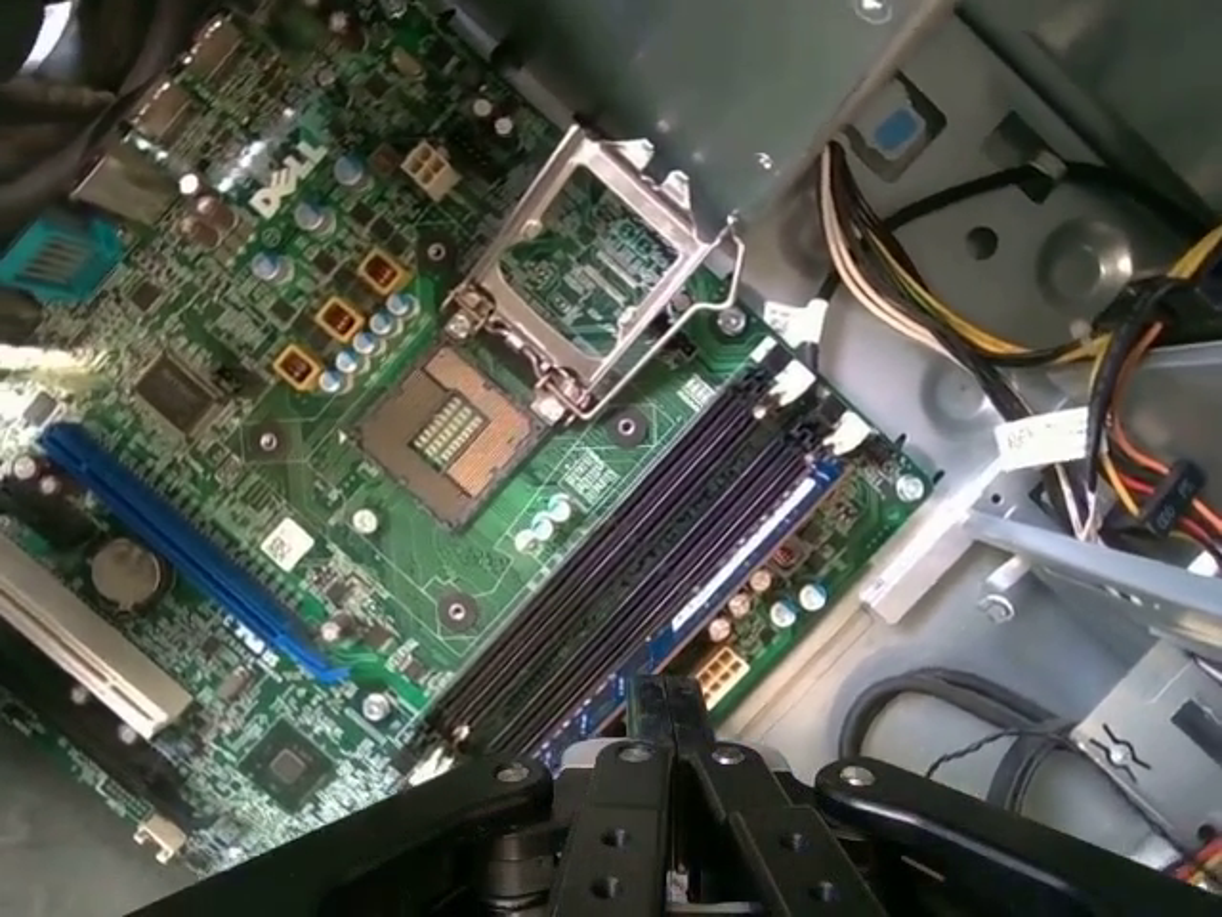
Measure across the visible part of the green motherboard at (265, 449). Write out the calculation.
Actual size ~ 24.3 cm
Opposite edges: (28, 733), (543, 117)
Apparent size = sqrt((543 - 28)**2 + (733 - 117)**2) = 803 px
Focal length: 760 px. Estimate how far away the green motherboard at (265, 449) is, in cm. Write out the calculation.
Depth = focal length * actual size / apparent size = 760 * 24.3 / 803 = 23.0 cm
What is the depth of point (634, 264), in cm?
21.9
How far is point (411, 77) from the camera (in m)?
0.214
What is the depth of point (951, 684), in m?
0.233
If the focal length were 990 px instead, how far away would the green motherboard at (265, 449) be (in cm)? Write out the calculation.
Depth = focal length * actual size / apparent size = 990 * 24.3 / 803 = 30.0 cm
